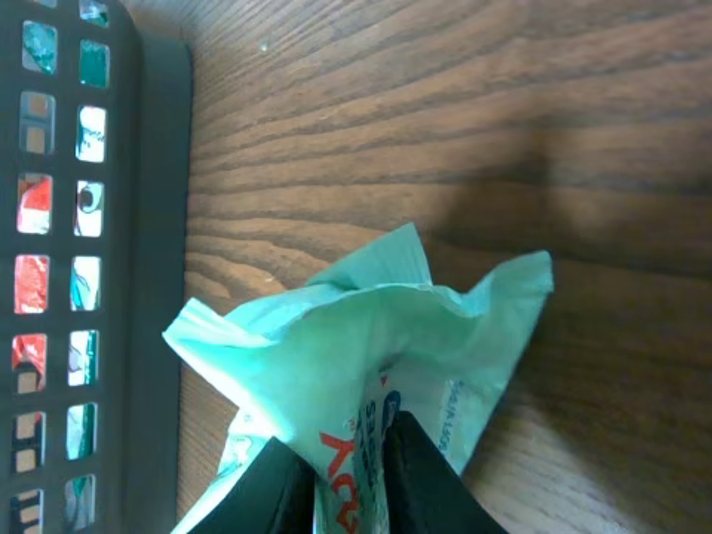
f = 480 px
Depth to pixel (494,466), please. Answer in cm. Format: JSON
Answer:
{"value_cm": 11.6}
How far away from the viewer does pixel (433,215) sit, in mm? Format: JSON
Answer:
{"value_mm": 132}
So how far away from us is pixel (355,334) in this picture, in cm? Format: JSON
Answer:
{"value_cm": 8.8}
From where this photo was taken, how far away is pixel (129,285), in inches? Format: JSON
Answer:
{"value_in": 9.7}
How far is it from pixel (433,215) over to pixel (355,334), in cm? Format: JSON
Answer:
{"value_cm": 5.5}
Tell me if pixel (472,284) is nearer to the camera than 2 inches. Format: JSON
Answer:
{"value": false}
